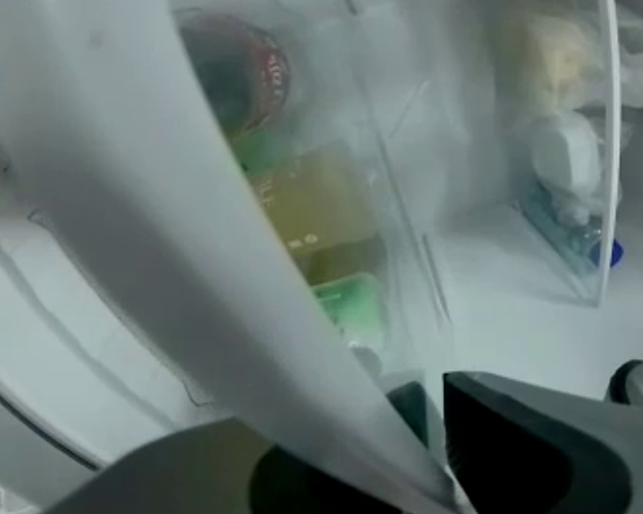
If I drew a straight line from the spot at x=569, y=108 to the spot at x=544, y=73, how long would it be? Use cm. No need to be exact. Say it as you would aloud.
five centimetres
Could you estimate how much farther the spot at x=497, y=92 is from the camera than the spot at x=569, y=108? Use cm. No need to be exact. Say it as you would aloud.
thirteen centimetres
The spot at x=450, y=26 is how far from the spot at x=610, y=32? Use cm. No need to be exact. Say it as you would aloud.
twenty-eight centimetres
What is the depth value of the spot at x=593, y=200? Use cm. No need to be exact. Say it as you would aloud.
twenty-four centimetres
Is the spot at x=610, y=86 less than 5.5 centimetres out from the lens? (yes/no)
no
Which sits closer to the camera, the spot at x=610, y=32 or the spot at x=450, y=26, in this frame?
the spot at x=610, y=32
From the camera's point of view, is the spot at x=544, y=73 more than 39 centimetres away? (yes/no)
no
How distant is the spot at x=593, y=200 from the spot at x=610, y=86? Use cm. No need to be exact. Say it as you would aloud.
seventeen centimetres
